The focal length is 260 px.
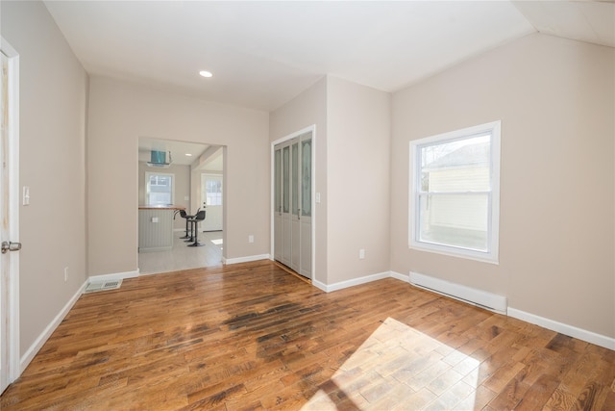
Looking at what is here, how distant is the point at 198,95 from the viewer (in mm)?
4098

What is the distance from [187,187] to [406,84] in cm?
875

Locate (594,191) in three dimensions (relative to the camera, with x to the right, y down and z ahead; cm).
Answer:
(242, -12, 216)

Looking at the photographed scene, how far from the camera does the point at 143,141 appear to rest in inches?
238

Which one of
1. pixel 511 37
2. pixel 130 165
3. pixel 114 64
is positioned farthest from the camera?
pixel 130 165

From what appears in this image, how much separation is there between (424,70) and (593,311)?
296 cm

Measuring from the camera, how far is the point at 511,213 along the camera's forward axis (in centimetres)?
266

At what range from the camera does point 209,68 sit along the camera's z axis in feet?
10.6

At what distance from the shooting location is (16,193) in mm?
1715

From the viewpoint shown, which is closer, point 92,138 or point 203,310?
point 203,310

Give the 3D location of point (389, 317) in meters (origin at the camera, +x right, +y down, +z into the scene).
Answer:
(0.85, 1.16, 2.66)

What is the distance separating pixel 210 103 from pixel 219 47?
1.72 metres

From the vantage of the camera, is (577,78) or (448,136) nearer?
(577,78)

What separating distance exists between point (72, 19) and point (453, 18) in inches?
136

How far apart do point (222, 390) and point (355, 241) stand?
2425 millimetres

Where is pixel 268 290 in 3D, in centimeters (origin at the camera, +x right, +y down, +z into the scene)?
(-52, 112, 340)

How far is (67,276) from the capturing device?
2.71m

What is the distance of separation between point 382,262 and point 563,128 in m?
2.51

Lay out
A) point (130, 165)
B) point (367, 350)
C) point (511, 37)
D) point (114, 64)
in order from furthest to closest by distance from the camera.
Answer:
point (130, 165) > point (114, 64) > point (511, 37) > point (367, 350)

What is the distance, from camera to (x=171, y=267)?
4449 mm

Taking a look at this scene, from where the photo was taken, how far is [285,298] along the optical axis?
3.13m

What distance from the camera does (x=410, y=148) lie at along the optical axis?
12.0 feet
